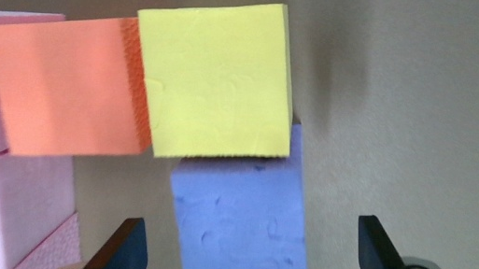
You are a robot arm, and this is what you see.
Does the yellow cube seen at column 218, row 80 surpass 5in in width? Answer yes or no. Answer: No.
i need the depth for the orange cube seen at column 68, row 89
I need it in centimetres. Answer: 15.4cm.
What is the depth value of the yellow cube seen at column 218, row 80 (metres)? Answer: 0.150m.
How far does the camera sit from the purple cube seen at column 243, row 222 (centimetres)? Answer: 15.8cm.
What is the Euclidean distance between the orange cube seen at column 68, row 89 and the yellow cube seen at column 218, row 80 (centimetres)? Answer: 6.5cm.
